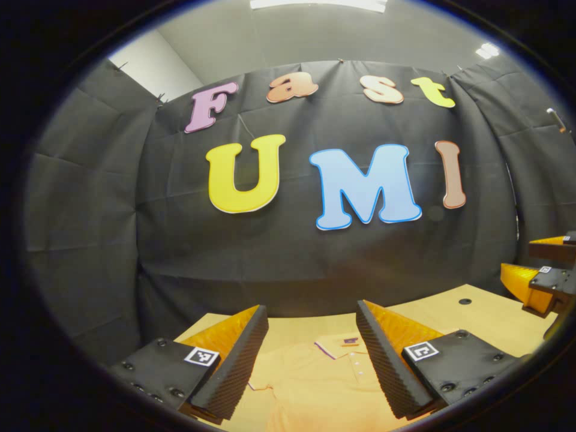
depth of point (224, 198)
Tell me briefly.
In camera coordinates, point (224, 198) has a depth of 0.758 metres.
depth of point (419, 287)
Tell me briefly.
In camera coordinates, point (419, 287) has a depth of 0.606 metres.
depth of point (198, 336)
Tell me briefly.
In camera coordinates, point (198, 336) has a depth of 0.087 metres.
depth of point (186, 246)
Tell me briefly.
In camera coordinates, point (186, 246) has a depth of 0.752 metres.
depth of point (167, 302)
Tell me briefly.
In camera coordinates, point (167, 302) has a depth of 0.756 metres.
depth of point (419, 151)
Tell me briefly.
In camera coordinates, point (419, 151) has a depth of 0.627 metres.
